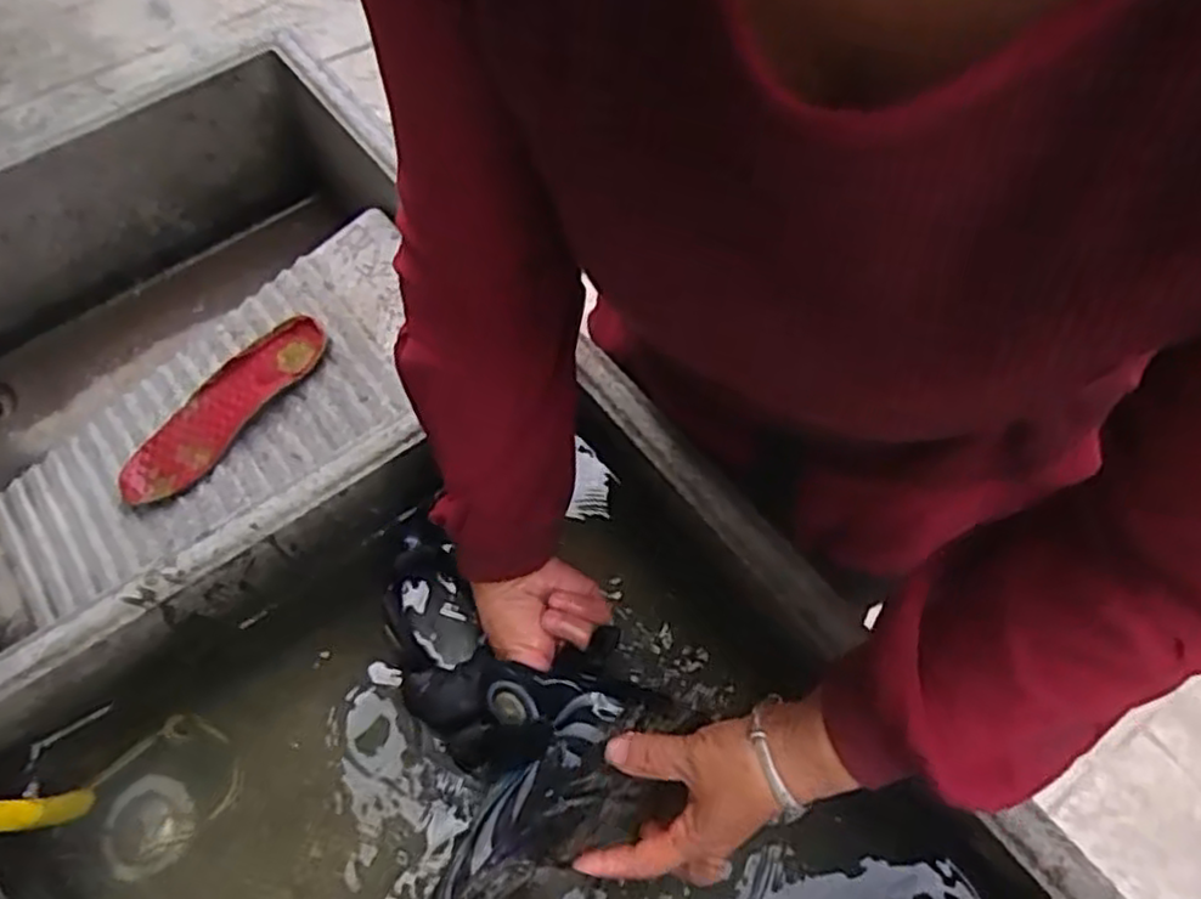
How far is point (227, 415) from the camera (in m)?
0.696
